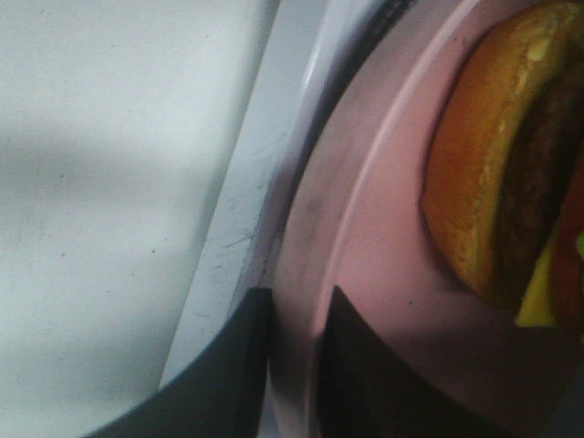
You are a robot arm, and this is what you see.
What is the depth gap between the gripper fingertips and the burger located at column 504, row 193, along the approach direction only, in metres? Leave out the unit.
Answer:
0.026
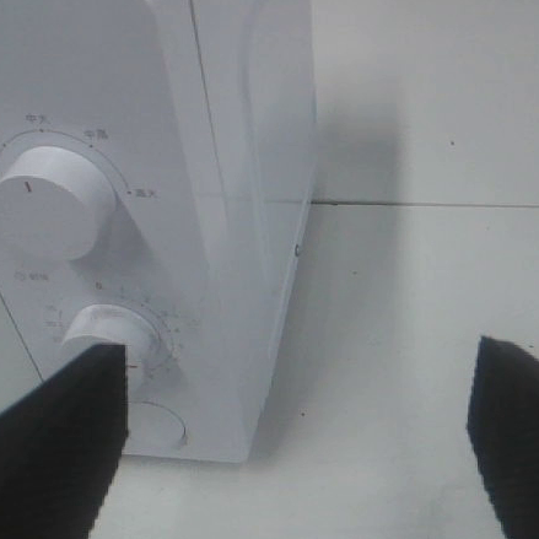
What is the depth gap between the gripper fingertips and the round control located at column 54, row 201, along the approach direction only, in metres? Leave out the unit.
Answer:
0.096
